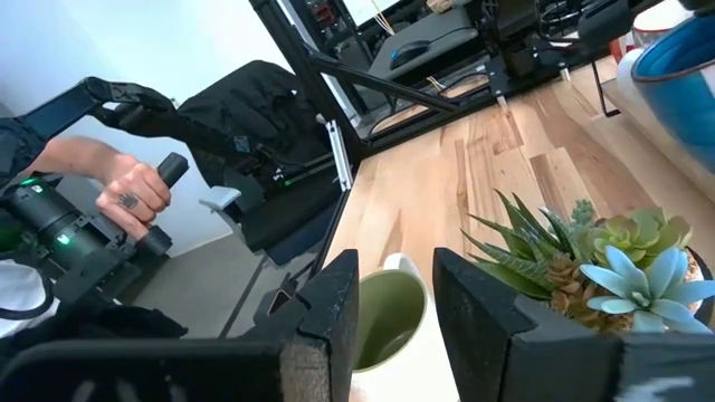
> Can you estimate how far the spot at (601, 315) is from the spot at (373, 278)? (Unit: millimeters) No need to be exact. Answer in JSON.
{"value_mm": 173}
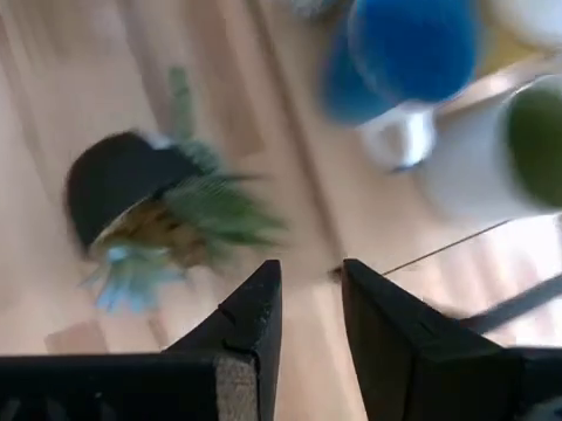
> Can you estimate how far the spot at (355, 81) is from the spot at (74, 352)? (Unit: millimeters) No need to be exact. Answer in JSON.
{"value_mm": 299}
